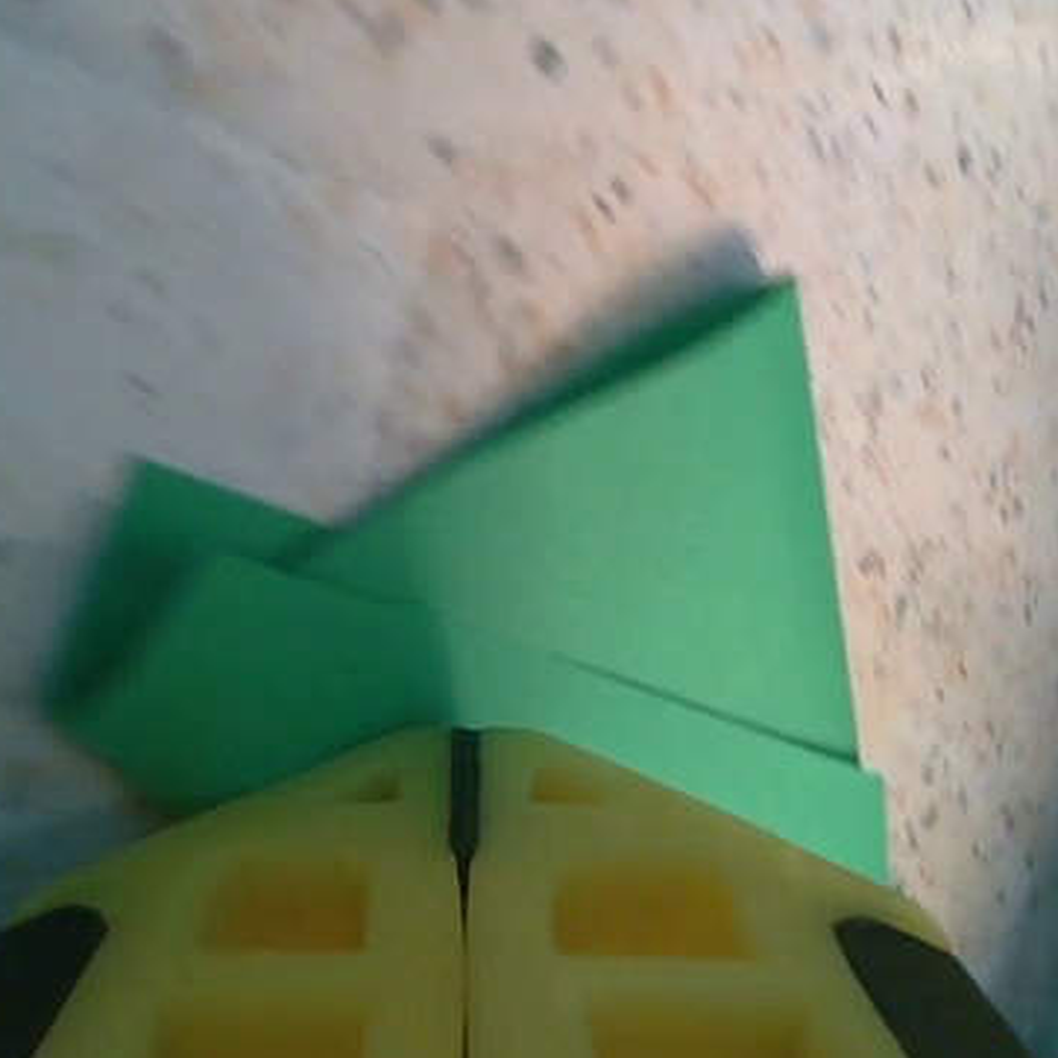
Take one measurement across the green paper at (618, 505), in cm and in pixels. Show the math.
Actual size: about 3.4 cm
Edges: (568, 656), (683, 314)
Size in the image = sqrt((683 - 568)^2 + (656 - 314)^2) = 361 px
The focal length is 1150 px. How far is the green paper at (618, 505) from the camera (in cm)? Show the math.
Distance = focal length * actual size / size in the image = 1150 * 3.4 / 361 = 10.8 cm
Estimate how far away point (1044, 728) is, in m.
0.181
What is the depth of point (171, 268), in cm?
7.5
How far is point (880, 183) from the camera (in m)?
0.131
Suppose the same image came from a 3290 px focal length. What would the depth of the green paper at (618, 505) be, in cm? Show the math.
Distance = focal length * actual size / size in the image = 3290 * 3.4 / 361 = 31.0 cm
